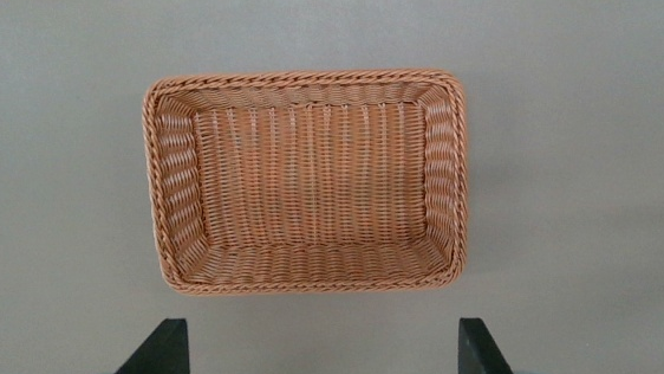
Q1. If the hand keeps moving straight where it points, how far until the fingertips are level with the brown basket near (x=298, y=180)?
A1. ~38.6 cm

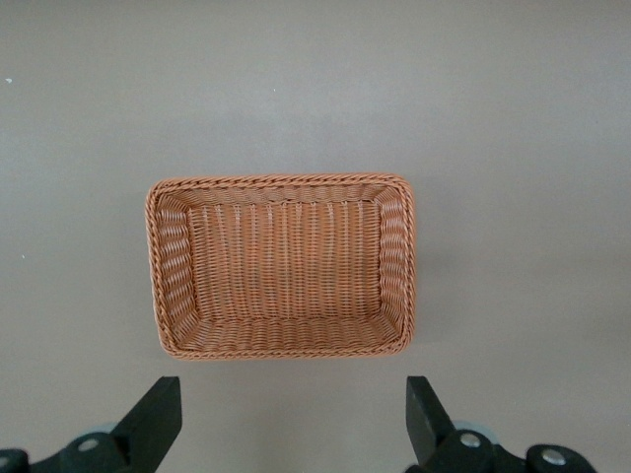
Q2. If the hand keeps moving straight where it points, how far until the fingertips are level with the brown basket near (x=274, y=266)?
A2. ~38.6 cm

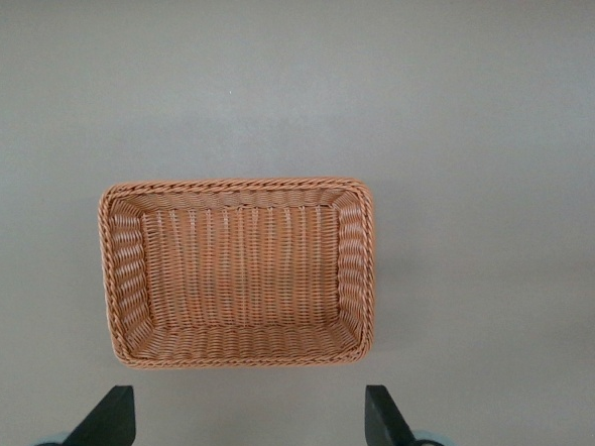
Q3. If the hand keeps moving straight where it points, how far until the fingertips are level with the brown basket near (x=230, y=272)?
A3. ~38.6 cm

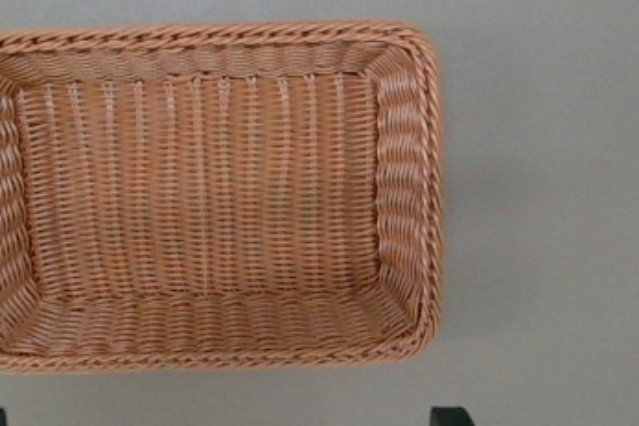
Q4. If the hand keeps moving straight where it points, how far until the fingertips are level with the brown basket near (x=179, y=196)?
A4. ~38.6 cm

